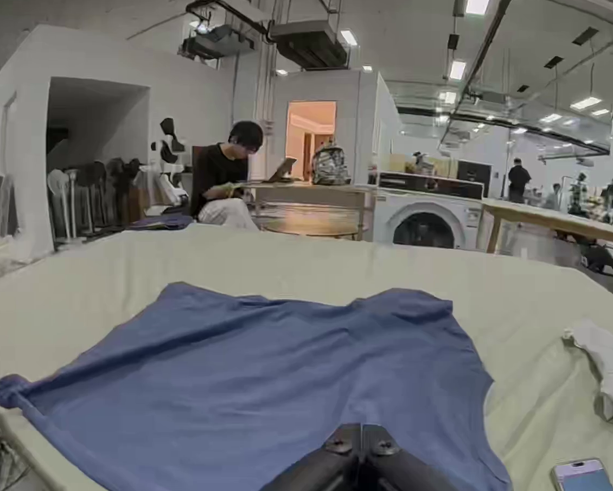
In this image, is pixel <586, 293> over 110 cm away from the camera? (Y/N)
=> N
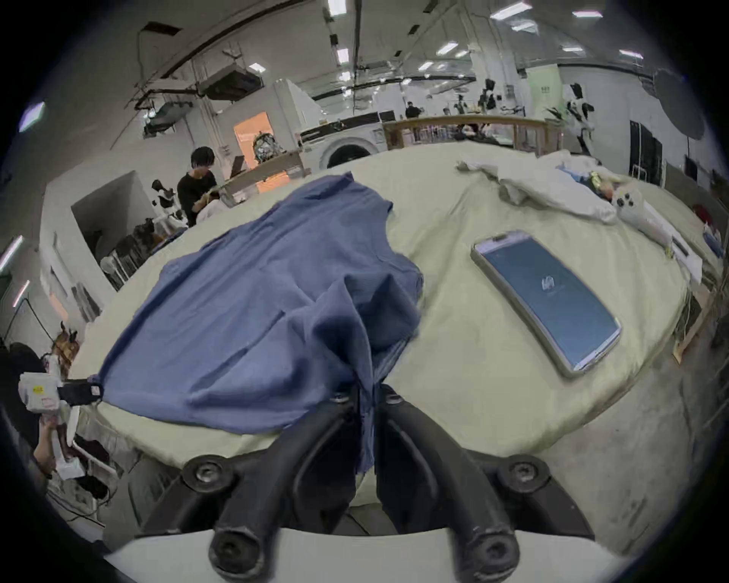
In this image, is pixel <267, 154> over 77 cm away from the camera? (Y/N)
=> Y
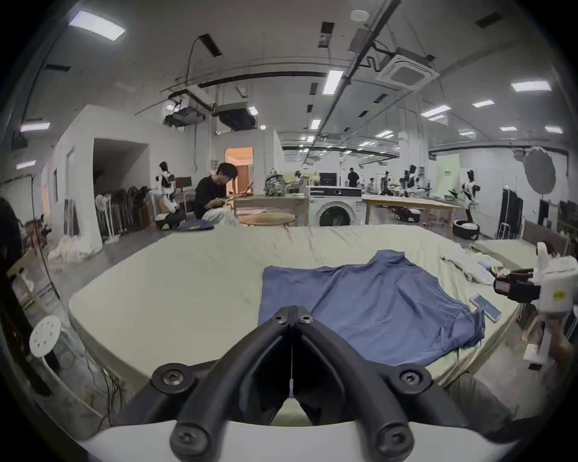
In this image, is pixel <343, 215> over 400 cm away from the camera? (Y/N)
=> N
